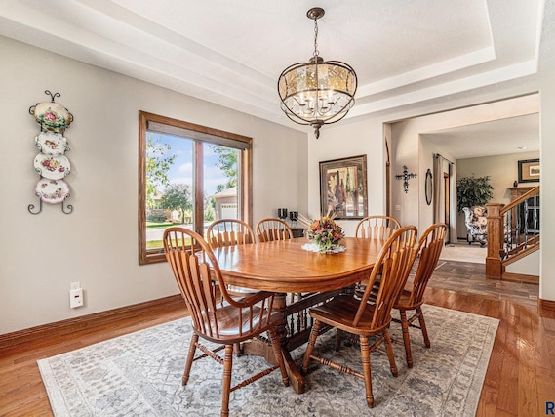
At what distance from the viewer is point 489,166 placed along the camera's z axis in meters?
9.12

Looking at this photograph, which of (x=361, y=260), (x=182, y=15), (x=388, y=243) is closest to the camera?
(x=388, y=243)

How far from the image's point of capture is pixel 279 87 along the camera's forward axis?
246 cm

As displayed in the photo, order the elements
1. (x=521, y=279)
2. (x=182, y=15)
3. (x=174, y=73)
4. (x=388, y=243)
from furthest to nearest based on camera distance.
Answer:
(x=521, y=279)
(x=174, y=73)
(x=182, y=15)
(x=388, y=243)

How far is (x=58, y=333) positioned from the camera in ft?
8.22

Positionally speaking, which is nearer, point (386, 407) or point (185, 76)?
point (386, 407)

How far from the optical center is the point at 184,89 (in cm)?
333

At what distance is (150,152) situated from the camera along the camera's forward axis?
3.24 m

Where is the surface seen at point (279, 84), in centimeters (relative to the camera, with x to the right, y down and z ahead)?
(2, -105, 247)

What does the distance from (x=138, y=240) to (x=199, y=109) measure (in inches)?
67.6

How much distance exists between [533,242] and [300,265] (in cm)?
469

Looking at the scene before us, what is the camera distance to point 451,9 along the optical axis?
235 centimetres

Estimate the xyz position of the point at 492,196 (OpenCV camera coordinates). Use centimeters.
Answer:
(654, -36, 894)

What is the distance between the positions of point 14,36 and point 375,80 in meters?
3.63

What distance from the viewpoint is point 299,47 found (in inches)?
115

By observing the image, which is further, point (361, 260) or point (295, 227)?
point (295, 227)

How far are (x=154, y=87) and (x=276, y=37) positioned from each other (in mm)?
1432

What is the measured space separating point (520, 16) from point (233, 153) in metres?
3.21

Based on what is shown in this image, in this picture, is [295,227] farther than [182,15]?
Yes

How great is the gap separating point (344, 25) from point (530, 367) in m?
2.93

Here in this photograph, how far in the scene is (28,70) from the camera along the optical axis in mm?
2397

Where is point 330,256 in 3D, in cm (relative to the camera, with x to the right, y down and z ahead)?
(37, 33, 204)

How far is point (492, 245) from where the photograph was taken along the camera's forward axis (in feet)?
14.7
